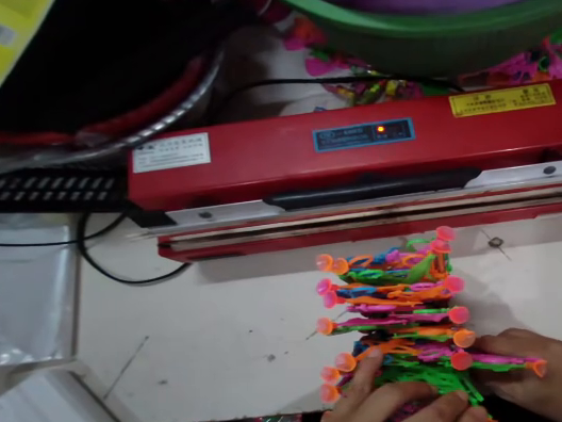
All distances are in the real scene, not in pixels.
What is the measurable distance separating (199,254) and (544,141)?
0.347 metres

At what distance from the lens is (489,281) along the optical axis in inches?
11.55

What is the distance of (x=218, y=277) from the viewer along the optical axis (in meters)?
0.412

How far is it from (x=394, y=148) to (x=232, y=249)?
0.196 m

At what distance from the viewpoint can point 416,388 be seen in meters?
0.159

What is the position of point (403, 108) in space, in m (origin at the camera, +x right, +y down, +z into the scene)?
(0.108, -0.119, 0.316)

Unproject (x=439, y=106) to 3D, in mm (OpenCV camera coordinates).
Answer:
(138, -124, 308)

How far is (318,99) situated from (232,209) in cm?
24.5

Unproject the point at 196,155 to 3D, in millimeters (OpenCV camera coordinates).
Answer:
(-67, -59, 370)

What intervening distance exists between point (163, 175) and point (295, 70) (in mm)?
259

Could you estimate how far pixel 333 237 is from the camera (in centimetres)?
32.8

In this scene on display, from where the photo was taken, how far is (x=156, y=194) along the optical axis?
374 millimetres

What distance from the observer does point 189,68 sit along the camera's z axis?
40.7 centimetres

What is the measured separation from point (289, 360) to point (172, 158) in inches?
10.81

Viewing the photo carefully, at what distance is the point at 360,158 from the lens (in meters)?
0.312

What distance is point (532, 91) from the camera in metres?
0.281

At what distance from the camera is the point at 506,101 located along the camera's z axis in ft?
0.933

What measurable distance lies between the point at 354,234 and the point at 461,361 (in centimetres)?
18.4
